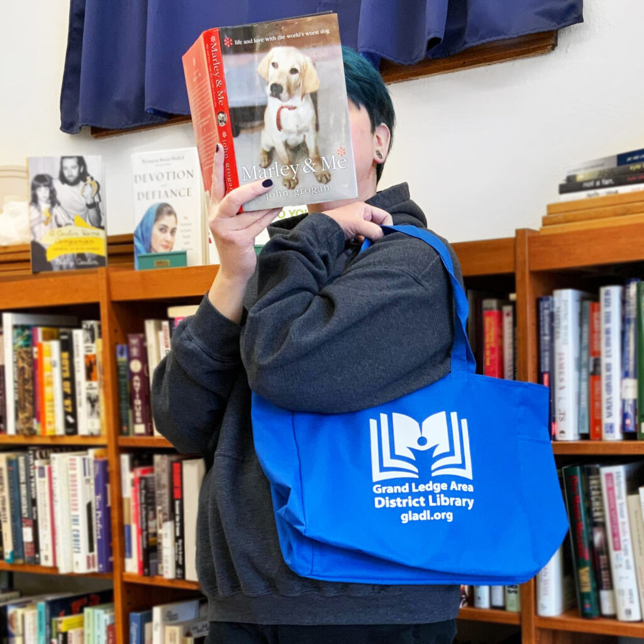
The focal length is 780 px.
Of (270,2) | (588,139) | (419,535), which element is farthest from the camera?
(270,2)

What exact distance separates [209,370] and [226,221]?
0.58 feet

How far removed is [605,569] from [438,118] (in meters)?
0.98

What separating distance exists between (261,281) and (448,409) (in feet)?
0.85

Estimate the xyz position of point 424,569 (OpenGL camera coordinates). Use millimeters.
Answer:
(112, -271, -849)

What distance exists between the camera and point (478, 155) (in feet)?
5.39

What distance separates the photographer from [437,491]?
2.82 ft

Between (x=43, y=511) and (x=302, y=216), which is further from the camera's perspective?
(x=43, y=511)

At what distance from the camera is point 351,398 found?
0.82 metres

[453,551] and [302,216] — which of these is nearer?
[453,551]

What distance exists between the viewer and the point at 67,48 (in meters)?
2.09

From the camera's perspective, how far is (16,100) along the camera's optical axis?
2.28 meters

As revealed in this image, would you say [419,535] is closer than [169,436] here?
Yes

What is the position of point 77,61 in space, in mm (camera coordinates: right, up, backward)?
(-663, 704, -2102)

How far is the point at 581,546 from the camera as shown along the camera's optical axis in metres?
1.21

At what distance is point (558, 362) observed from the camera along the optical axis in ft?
4.01

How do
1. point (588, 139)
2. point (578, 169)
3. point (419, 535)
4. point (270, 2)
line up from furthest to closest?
point (270, 2)
point (588, 139)
point (578, 169)
point (419, 535)

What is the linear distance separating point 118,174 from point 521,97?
1.09 metres

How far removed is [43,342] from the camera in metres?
1.69

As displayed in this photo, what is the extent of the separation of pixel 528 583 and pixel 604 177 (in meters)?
0.65

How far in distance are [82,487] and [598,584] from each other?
1026 mm

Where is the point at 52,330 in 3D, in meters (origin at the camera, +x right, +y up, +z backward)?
(-0.60, -0.02, -1.72)

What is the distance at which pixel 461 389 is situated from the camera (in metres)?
0.89
